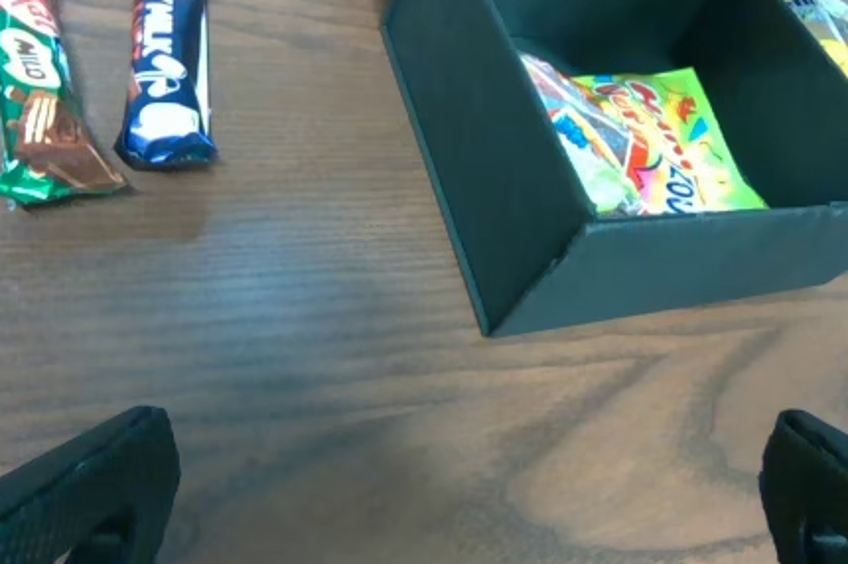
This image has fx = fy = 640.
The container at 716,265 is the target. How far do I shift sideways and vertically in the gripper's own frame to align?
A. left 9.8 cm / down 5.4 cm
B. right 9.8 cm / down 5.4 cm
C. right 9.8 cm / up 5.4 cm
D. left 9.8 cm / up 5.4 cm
B.
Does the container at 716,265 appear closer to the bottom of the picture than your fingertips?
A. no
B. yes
A.
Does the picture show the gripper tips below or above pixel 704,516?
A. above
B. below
A.
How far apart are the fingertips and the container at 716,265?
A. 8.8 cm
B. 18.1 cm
B.
